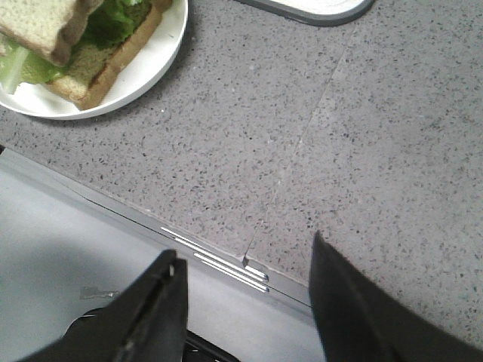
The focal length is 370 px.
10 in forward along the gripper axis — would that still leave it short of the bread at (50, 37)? No.
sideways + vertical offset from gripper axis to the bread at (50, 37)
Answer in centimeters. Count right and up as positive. (-12.3, 6.8)
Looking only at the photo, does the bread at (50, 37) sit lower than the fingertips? No.
